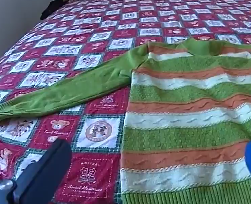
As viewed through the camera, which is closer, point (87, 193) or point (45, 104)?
point (87, 193)

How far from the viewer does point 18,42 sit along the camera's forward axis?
3.007ft

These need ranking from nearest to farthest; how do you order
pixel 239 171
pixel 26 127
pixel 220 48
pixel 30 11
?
pixel 239 171 → pixel 26 127 → pixel 220 48 → pixel 30 11

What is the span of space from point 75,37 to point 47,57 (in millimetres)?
167

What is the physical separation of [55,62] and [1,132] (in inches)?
12.06

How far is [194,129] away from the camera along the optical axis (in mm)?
346

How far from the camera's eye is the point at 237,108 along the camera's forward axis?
353mm

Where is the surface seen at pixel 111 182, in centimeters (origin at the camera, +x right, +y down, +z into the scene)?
(-2.3, 12.0, 29.5)

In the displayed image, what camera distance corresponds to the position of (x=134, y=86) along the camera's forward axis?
0.450m

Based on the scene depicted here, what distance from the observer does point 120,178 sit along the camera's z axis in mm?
288

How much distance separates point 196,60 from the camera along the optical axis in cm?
50.3

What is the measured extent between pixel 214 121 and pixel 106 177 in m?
0.206

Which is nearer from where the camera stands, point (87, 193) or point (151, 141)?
point (87, 193)

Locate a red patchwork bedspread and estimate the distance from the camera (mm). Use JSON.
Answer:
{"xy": [95, 39], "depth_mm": 734}

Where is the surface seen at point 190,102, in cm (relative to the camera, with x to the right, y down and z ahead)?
(12.9, 0.2, 39.7)

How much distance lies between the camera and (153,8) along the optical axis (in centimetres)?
101.1

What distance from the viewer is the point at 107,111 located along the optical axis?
420mm

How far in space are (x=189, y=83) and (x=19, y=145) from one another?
38.4 centimetres
